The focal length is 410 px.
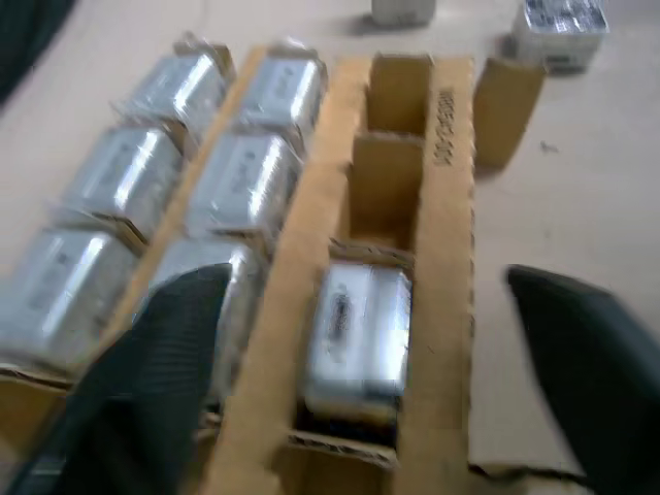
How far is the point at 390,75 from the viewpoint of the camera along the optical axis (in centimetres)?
16.9

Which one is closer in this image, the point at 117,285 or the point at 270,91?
the point at 117,285

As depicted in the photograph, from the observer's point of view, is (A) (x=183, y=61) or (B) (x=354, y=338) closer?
(B) (x=354, y=338)

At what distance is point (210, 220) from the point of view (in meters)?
0.116

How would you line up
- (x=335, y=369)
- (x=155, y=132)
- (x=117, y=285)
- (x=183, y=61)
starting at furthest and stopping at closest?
(x=183, y=61), (x=155, y=132), (x=117, y=285), (x=335, y=369)

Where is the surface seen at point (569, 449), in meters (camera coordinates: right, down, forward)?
(0.045, 0.038, 0.077)

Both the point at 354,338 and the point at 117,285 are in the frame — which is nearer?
the point at 354,338

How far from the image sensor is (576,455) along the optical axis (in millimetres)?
75

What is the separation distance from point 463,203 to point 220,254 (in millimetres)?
77

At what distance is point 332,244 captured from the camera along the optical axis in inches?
4.60

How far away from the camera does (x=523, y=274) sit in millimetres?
99

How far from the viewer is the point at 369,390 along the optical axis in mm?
90

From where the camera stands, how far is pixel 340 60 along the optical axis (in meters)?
0.179

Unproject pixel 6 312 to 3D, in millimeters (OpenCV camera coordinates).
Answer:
(-85, 16, 104)

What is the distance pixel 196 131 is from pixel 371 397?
116mm

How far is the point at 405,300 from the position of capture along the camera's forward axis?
0.104 metres

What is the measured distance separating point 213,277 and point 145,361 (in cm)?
3.4

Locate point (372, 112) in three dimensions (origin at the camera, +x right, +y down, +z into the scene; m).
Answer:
(0.017, -0.060, 0.178)

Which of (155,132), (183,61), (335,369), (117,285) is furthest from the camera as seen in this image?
(183,61)

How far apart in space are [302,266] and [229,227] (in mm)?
23

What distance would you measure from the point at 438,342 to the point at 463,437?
0.023 m

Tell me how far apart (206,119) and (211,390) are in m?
0.107

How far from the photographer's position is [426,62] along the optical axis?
0.164 m
